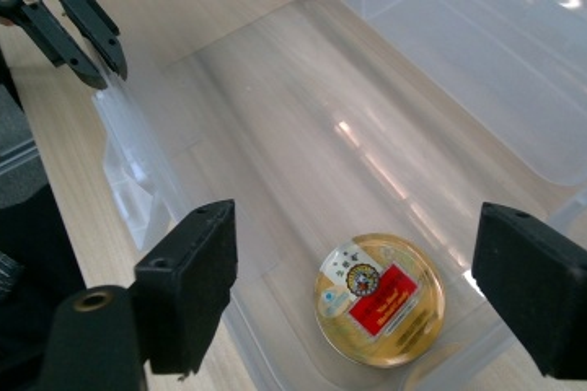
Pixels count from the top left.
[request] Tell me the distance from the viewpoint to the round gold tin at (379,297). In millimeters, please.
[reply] 187 millimeters
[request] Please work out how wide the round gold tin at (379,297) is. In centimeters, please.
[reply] 6.7 centimeters
